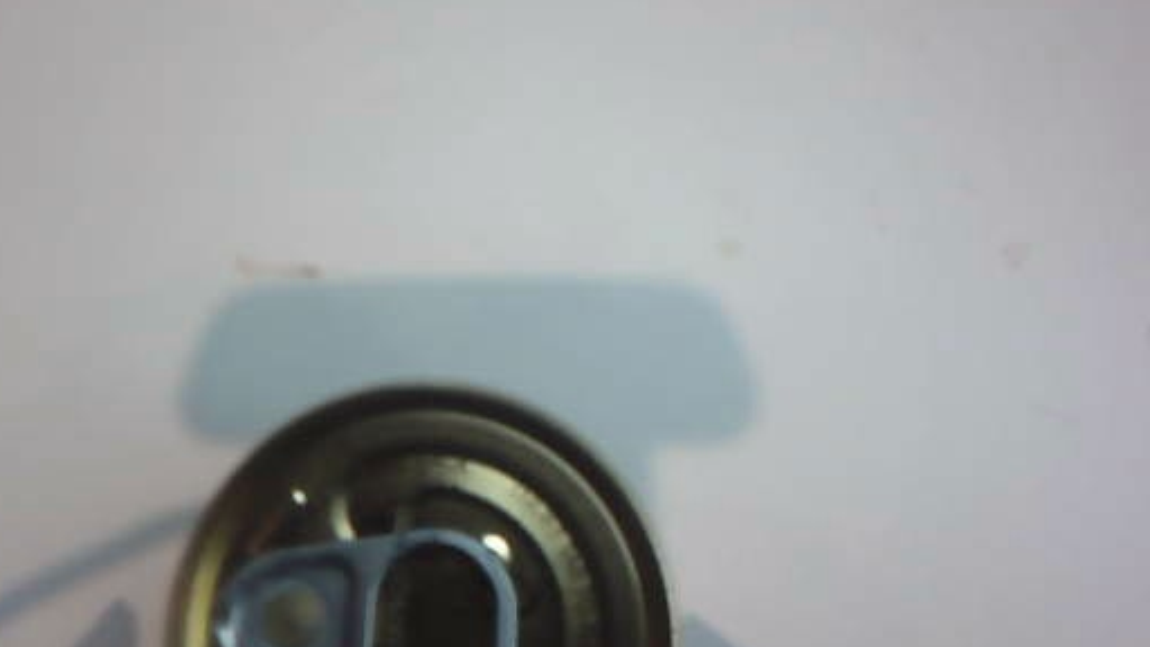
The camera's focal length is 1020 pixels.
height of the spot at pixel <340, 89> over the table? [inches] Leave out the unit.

0.0

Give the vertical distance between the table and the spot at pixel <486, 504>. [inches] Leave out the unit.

1.4

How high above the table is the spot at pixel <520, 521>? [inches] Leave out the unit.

1.4

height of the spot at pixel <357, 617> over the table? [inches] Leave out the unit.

1.4

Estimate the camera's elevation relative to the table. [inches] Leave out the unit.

5.8

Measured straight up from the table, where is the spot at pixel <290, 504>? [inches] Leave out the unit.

1.4

